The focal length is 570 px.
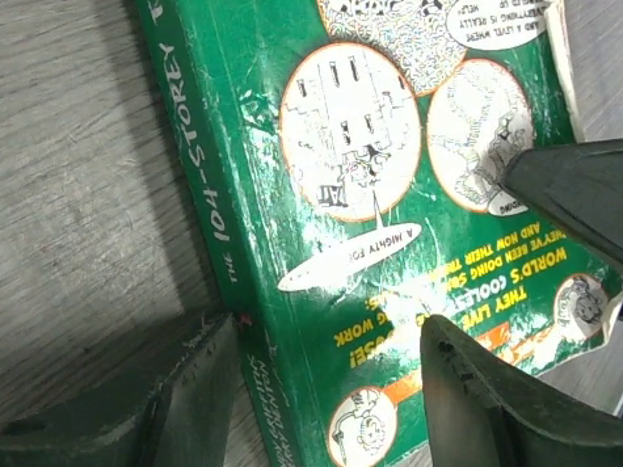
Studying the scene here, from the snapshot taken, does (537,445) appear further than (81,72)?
No

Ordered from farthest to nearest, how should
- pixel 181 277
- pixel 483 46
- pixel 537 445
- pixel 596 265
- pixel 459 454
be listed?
pixel 596 265
pixel 483 46
pixel 181 277
pixel 459 454
pixel 537 445

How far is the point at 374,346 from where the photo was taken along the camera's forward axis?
15.1cm

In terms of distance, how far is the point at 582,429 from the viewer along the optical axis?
6.9cm

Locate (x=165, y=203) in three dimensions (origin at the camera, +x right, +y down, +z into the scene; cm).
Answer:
(-3.5, -0.7, 14.0)

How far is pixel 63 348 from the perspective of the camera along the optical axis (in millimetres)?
123

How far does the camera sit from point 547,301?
0.610 ft

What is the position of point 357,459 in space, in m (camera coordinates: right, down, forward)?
(0.012, 0.061, 0.149)

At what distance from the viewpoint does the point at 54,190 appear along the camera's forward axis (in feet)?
0.402

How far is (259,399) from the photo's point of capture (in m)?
0.151

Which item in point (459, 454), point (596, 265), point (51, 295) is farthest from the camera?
point (596, 265)

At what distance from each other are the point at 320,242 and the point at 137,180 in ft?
0.150

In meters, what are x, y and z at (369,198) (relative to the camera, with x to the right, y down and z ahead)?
(0.015, -0.009, 0.147)

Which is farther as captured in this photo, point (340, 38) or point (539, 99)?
point (539, 99)

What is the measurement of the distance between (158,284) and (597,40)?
1.015ft

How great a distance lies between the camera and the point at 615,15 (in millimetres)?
353

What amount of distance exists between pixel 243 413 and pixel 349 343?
37mm

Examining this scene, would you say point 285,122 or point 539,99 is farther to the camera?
point 539,99

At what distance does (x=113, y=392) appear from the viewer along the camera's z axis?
0.090 meters

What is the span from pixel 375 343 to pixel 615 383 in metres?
0.291

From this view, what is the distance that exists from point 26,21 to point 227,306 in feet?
0.253

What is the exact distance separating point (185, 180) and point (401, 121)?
0.059 meters

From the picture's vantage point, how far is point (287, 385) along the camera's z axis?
0.138 metres
